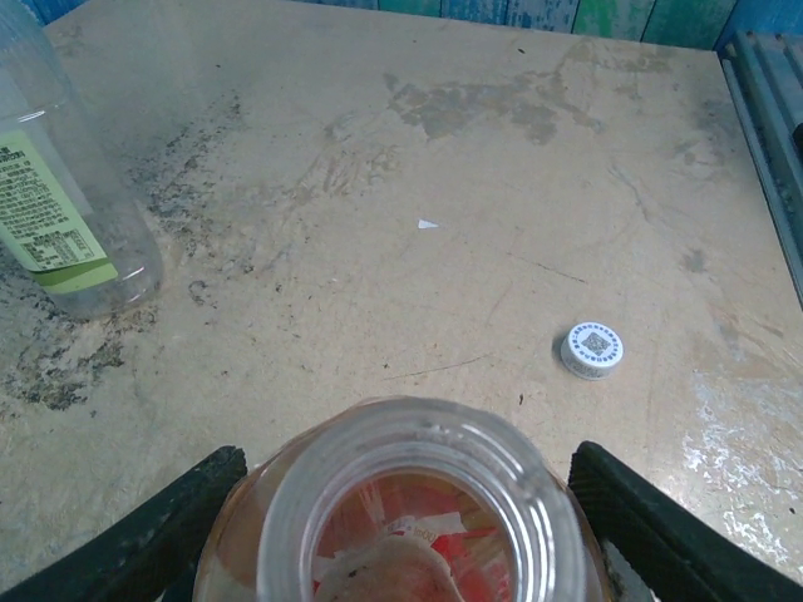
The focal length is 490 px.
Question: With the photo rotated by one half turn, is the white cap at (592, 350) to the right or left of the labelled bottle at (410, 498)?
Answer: left

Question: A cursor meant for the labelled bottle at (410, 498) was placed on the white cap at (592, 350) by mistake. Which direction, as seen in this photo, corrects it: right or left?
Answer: left

